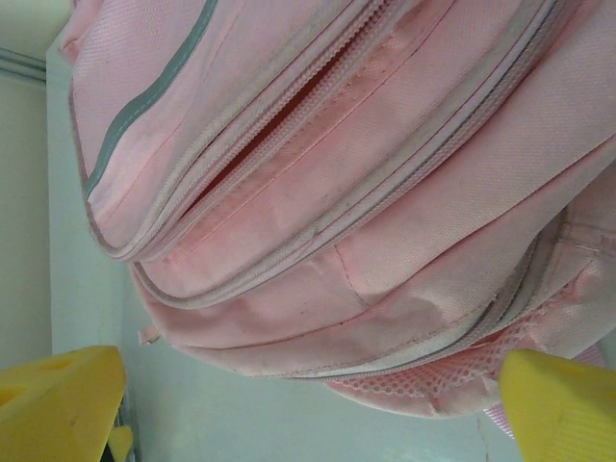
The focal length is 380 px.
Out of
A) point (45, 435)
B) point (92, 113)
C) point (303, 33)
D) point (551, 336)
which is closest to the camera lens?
point (45, 435)

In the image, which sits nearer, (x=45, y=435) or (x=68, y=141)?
(x=45, y=435)

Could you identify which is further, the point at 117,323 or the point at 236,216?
the point at 117,323

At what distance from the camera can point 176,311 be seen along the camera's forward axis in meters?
0.20

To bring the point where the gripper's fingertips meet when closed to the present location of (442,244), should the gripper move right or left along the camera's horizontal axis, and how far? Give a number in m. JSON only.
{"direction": "right", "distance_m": 0.040}

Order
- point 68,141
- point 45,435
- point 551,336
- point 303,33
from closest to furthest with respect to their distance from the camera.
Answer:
point 45,435 < point 303,33 < point 551,336 < point 68,141

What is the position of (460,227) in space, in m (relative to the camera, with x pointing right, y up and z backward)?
(0.045, 0.001, -0.111)

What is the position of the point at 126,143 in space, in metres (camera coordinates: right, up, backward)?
(-0.083, 0.040, -0.174)

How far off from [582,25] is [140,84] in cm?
17.0

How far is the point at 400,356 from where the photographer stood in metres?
0.13

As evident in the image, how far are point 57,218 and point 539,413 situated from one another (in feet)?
2.28

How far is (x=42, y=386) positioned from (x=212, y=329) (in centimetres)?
12.0

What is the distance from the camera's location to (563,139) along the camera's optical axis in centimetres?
9.2

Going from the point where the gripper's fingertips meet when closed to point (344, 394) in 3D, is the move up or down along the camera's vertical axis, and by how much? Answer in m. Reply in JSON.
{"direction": "down", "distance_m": 0.045}

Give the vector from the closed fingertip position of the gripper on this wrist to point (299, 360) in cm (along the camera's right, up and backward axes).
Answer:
(-0.4, -2.0, -6.3)

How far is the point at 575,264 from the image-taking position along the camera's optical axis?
12.7 centimetres

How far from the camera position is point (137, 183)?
17.4 centimetres

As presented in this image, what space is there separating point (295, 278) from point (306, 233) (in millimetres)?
33

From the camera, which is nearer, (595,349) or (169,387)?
(595,349)

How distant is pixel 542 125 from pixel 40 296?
0.78 metres

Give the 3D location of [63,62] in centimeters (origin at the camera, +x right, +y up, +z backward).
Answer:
(-38.6, 26.9, -59.5)

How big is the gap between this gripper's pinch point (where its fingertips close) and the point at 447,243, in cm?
5.5

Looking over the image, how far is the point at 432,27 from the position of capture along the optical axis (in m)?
0.10

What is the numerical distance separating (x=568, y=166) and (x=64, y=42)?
0.29 meters

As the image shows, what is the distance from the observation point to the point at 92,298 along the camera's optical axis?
499 millimetres

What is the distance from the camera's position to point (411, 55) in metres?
0.10

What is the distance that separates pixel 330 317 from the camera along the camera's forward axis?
15.8 centimetres
